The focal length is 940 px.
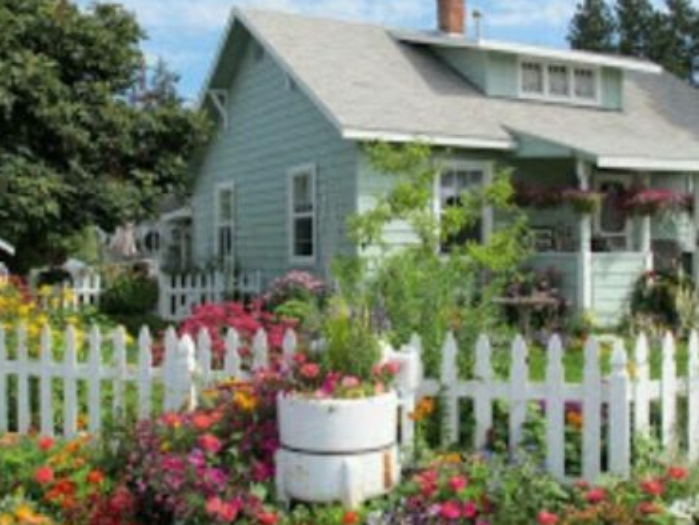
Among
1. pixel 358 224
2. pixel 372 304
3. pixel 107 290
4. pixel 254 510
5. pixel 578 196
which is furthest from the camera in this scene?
pixel 107 290

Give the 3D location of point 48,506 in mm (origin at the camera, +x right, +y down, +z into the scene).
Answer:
(-1640, 1330, 5141)

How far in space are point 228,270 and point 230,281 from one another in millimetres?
457

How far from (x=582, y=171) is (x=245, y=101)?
21.3 ft

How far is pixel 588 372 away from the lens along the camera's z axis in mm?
4794

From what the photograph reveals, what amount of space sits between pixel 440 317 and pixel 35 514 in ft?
8.79

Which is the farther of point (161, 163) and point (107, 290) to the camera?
point (107, 290)

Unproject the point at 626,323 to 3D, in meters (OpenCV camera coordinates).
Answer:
(4.05, 0.89, 13.65)

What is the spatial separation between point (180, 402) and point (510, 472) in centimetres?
203

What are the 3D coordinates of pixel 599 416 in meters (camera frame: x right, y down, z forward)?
(1.28, 0.78, 4.77)

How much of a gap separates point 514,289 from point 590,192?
1.82 metres

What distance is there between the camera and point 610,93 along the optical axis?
59.9 feet

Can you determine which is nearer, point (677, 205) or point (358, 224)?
point (358, 224)

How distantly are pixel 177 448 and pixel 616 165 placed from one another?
34.6ft

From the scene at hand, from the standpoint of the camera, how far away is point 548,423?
15.9ft

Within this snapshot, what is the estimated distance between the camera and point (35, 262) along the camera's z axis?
13.9 metres

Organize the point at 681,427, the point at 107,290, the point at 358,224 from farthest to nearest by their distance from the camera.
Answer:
the point at 107,290
the point at 358,224
the point at 681,427

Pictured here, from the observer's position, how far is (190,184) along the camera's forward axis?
62.2ft

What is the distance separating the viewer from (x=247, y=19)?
16.3 metres

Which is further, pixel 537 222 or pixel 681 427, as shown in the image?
pixel 537 222

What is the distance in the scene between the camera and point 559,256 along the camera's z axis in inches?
556

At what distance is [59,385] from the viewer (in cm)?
645

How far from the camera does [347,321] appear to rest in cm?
492
